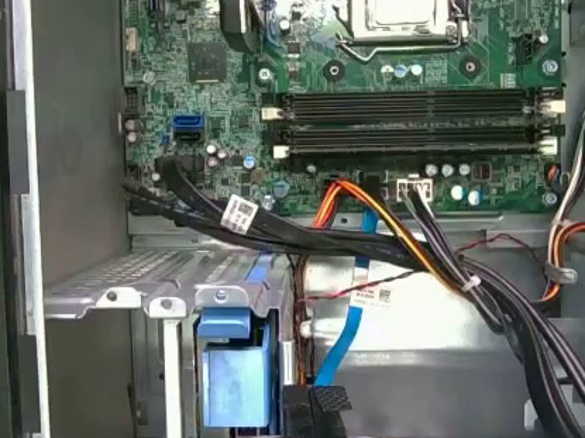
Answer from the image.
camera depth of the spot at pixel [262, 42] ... 31 centimeters
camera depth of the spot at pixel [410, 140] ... 31 centimeters
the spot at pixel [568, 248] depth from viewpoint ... 30 centimeters
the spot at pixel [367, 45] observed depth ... 31 centimeters
